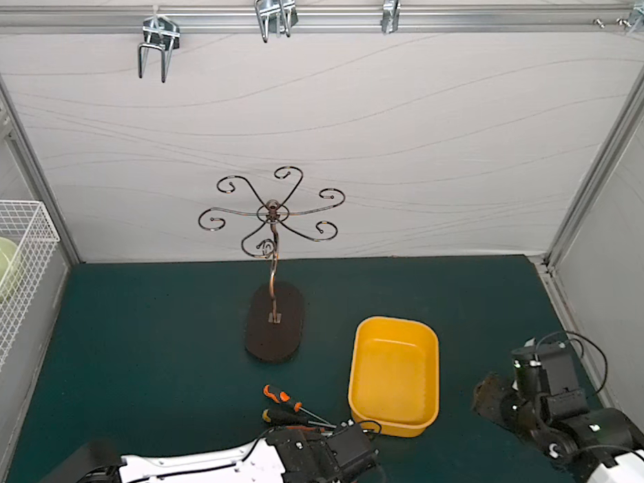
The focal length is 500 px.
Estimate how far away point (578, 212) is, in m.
1.133
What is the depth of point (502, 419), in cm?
71.3
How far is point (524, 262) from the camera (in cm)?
125.5
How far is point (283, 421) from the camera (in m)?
0.950
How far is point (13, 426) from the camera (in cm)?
100.3
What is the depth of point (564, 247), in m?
1.213
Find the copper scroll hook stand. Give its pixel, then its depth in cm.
(262, 241), 79.6 cm
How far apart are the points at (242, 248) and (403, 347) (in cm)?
44.9
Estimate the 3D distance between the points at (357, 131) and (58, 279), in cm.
78.2
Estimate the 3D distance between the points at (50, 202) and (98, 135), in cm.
20.8
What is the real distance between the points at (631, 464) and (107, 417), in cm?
81.1
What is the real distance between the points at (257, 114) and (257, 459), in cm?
67.1
